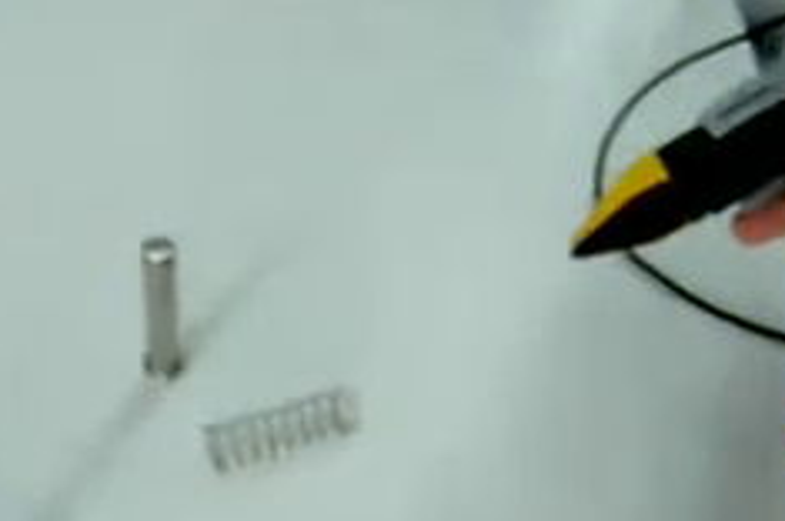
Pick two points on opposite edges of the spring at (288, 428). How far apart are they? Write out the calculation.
Physical span ≈ 5.6 cm
Opposite edges: (207, 452), (358, 409)
Span in the image = √((358 − 207)² + (452 − 409)²) = 157 px
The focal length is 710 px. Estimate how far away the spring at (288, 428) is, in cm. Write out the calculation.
Depth = focal length × physical span / span in the image = 710 × 5.6 / 157 = 25.3 cm
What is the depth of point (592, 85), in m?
0.510
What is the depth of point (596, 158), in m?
0.420
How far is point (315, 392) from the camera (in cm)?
25.9
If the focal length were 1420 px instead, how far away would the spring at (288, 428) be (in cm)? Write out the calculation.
Depth = focal length × physical span / span in the image = 1420 × 5.6 / 157 = 50.6 cm
